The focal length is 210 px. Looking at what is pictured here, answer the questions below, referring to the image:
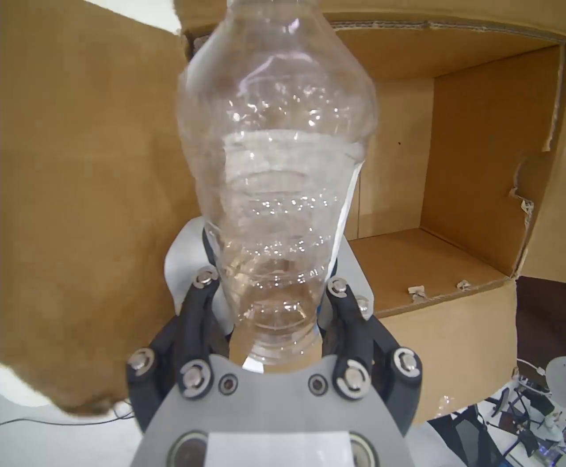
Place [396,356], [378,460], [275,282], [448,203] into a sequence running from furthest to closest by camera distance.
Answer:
[448,203] → [275,282] → [396,356] → [378,460]

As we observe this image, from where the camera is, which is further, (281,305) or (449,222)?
(449,222)

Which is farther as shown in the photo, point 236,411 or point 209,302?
point 209,302

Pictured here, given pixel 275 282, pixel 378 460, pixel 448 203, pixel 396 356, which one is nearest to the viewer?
pixel 378 460

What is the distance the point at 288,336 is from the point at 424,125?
1.155ft

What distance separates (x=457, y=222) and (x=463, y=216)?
14 mm

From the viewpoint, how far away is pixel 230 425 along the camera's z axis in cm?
5.0

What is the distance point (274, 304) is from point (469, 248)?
31.5 cm

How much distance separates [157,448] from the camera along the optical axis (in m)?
0.047

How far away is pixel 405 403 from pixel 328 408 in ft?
0.089

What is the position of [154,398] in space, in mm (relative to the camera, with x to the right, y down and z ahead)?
(-37, 49, 60)

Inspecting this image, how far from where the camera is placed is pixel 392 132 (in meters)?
0.296

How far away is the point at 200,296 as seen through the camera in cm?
8.6

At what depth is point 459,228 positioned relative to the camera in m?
0.283

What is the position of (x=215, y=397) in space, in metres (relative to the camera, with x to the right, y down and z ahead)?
(-0.016, 0.043, 0.055)

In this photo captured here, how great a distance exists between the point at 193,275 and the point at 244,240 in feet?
0.099

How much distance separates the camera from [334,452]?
45 millimetres

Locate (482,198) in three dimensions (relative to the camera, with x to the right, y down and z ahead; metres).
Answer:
(0.252, -0.046, 0.242)

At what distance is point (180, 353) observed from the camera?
0.066 metres

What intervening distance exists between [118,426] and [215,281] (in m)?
0.558

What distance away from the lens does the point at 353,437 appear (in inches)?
1.91

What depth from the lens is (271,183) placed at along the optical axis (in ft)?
0.254
